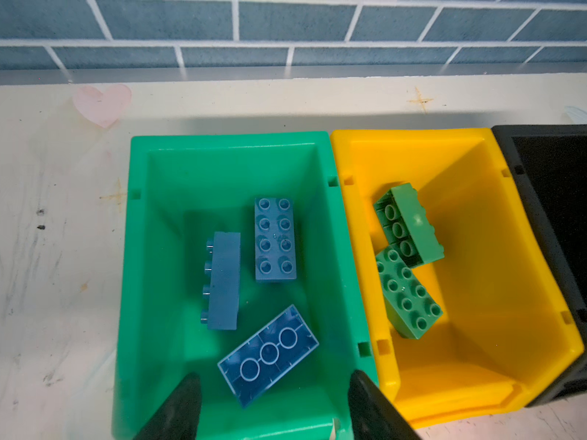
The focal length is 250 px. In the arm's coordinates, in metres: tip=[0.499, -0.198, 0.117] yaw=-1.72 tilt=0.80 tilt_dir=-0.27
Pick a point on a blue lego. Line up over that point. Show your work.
Blue lego: at (273, 350)
Where the gripper would land: (257, 360)
Gap right in the picture ~ 0.011 m
Gap up in the picture ~ 0.006 m
Picture right, in the arm's axes = (cos(yaw), sin(yaw)) = (cos(-1.72), sin(-1.72)) = (-0.149, -0.989)
Picture up, in the arm's axes = (-sin(yaw), cos(yaw)) = (0.989, -0.149)
Move = gap right * picture right + gap up * picture up = 0.011 * (-0.149, -0.989) + 0.006 * (0.989, -0.149) = (0.004, -0.012) m
Goal = tip + move = (0.499, -0.198) + (0.004, -0.012) = (0.503, -0.210) m
Distance to move = sqrt(0.004**2 + (-0.012)**2) = 0.013 m
Lined up before the move (within 0.02 m)? 0.013 < 0.02, so yes
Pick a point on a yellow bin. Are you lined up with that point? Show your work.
Yellow bin: at (503, 341)
Where the gripper would land: (257, 360)
Gap right in the picture ~ 0.167 m
Gap up in the picture ~ 0.010 m
Picture right, in the arm's axes = (cos(yaw), sin(yaw)) = (cos(-1.72), sin(-1.72)) = (-0.149, -0.989)
Picture up, in the arm's axes = (-sin(yaw), cos(yaw)) = (0.989, -0.149)
Move = gap right * picture right + gap up * picture up = 0.167 * (-0.149, -0.989) + 0.010 * (0.989, -0.149) = (-0.015, -0.167) m
Goal = tip + move = (0.499, -0.198) + (-0.015, -0.167) = (0.484, -0.365) m
Distance to move = sqrt((-0.015)**2 + (-0.167)**2) = 0.168 m
Lined up (within 0.02 m)? 0.168 >= 0.02, so no
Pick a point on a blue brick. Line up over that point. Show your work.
Blue brick: at (220, 292)
Where the gripper would land: (257, 360)
Gap right in the picture ~ -0.026 m
Gap up in the picture ~ 0.041 m
Picture right, in the arm's axes = (cos(yaw), sin(yaw)) = (cos(-1.72), sin(-1.72)) = (-0.149, -0.989)
Picture up, in the arm's axes = (-sin(yaw), cos(yaw)) = (0.989, -0.149)
Move = gap right * picture right + gap up * picture up = -0.026 * (-0.149, -0.989) + 0.041 * (0.989, -0.149) = (0.044, 0.020) m
Goal = tip + move = (0.499, -0.198) + (0.044, 0.020) = (0.543, -0.178) m
Distance to move = sqrt(0.044**2 + 0.020**2) = 0.048 m
Lined up before the move (within 0.02 m)? 0.048 >= 0.02, so no
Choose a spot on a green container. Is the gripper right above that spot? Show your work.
Green container: at (198, 179)
Where the gripper would land: (257, 360)
Gap right in the picture ~ -0.045 m
Gap up in the picture ~ 0.111 m
Picture right, in the arm's axes = (cos(yaw), sin(yaw)) = (cos(-1.72), sin(-1.72)) = (-0.149, -0.989)
Picture up, in the arm's axes = (-sin(yaw), cos(yaw)) = (0.989, -0.149)
Move = gap right * picture right + gap up * picture up = -0.045 * (-0.149, -0.989) + 0.111 * (0.989, -0.149) = (0.116, 0.028) m
Goal = tip + move = (0.499, -0.198) + (0.116, 0.028) = (0.615, -0.170) m
Distance to move = sqrt(0.116**2 + 0.028**2) = 0.119 m
Lined up (within 0.02 m)? 0.119 >= 0.02, so no
